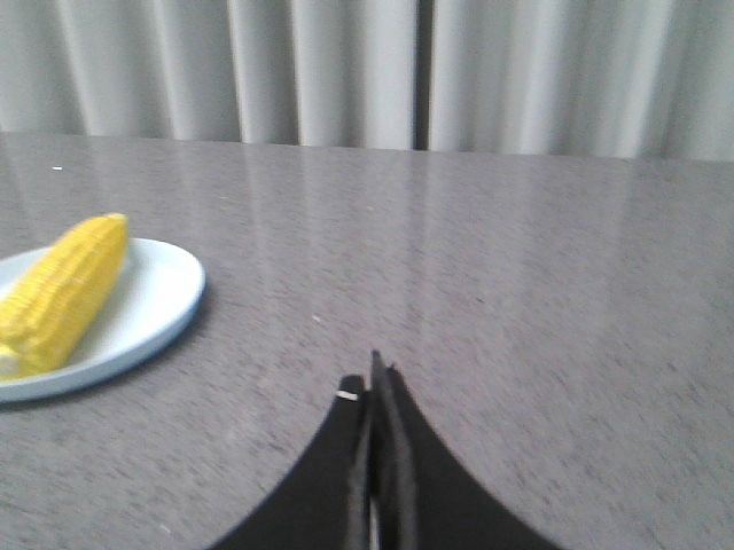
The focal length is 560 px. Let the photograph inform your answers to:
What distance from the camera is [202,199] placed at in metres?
0.60

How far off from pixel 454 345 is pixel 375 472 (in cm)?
27.7

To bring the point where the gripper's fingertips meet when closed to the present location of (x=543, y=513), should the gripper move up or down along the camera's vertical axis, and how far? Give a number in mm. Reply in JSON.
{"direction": "down", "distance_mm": 80}

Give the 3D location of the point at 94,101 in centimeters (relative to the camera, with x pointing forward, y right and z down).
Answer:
(81.2, -38.3, -22.9)

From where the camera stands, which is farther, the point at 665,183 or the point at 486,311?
the point at 665,183

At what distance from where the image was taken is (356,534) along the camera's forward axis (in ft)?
0.21

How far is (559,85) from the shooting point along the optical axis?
680 mm

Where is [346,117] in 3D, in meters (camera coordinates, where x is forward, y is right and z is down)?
(0.772, -0.022, -0.197)

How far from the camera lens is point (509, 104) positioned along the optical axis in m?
0.71

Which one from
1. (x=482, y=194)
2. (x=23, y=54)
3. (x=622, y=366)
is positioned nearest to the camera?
(x=622, y=366)

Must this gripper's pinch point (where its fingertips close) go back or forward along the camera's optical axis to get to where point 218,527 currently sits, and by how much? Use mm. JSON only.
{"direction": "forward", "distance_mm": 133}

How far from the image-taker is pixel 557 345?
359 mm

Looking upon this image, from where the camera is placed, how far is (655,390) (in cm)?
32.0

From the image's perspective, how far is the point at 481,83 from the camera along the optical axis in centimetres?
71.0

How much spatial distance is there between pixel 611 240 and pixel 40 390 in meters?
0.44

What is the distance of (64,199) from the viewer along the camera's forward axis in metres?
0.61

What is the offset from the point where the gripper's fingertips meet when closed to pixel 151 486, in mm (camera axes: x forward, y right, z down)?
(154, -103, 75)

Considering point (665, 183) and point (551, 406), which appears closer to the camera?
point (551, 406)

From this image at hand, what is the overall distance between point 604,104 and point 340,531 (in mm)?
729

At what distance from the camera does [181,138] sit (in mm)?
808

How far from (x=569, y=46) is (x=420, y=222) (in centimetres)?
30.7

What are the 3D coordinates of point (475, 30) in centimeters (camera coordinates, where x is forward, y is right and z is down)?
(67.8, 13.3, -27.6)

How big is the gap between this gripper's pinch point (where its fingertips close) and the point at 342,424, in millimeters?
27

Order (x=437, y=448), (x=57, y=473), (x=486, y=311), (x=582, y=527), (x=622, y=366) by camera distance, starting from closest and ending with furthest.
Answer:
(x=437, y=448)
(x=582, y=527)
(x=57, y=473)
(x=622, y=366)
(x=486, y=311)

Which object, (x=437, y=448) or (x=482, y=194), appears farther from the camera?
(x=482, y=194)

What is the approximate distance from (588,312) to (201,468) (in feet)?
0.88

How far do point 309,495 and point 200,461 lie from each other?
0.23 metres
